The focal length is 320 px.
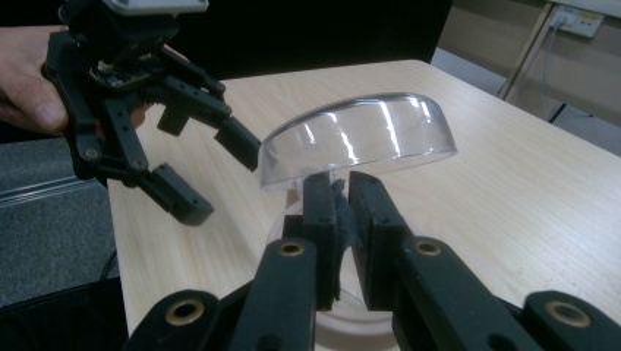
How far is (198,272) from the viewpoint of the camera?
0.767ft

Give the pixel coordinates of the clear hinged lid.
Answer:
[358,139]

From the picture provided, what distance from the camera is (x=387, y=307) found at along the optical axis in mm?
79

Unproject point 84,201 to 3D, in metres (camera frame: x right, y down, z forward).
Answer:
(-0.828, 0.094, 1.158)

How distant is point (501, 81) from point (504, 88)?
0.532 ft

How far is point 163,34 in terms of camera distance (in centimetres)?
18.7

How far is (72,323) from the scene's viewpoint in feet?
1.057

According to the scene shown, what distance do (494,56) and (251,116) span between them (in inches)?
65.82

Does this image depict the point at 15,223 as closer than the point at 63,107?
No

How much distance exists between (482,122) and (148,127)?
46.5 cm

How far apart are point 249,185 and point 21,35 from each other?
193 mm

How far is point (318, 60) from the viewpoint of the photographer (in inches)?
42.59

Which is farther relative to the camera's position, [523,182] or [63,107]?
[523,182]

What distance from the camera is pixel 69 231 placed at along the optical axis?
1047 mm

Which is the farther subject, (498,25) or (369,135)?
(498,25)

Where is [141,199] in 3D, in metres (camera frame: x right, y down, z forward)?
(-0.152, 0.022, 0.287)

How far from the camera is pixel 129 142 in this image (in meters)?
0.175

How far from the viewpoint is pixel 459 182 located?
0.354 meters
